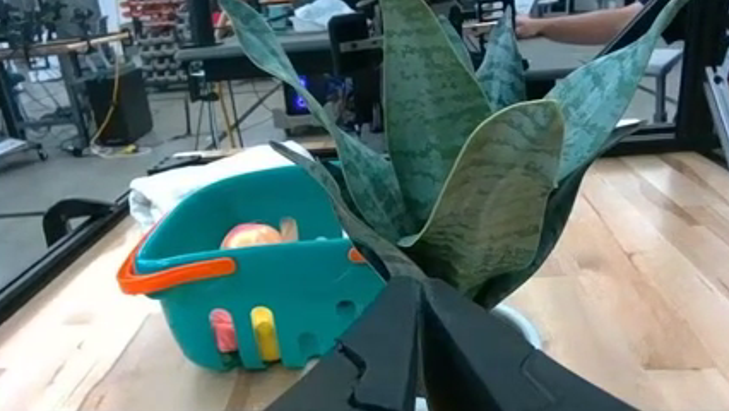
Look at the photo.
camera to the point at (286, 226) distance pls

It's about 48.9 cm away.

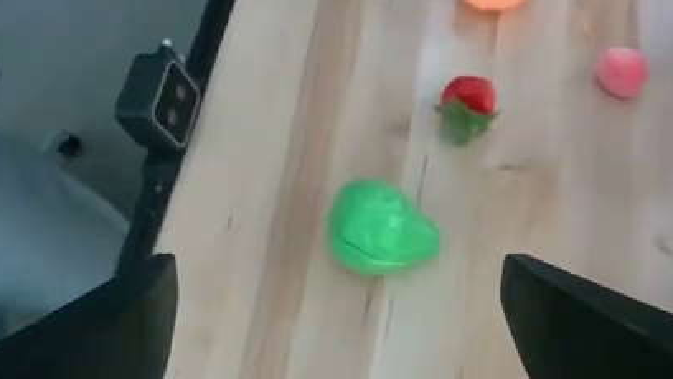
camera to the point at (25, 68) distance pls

It's about 127.1 cm away.

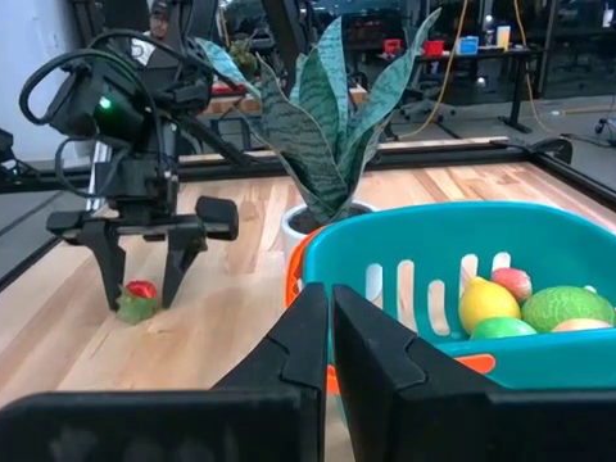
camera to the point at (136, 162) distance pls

It's about 38.0 cm away.

